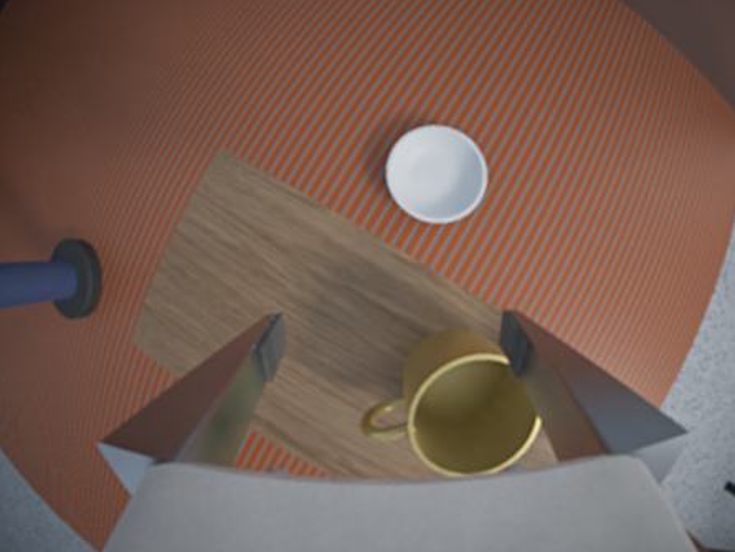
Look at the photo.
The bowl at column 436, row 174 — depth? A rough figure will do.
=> 29 centimeters.
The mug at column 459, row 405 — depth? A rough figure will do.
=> 29 centimeters.
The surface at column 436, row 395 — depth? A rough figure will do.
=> 30 centimeters.
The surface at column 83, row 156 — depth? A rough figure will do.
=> 31 centimeters.
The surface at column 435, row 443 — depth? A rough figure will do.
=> 25 centimeters.
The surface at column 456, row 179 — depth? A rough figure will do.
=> 29 centimeters.
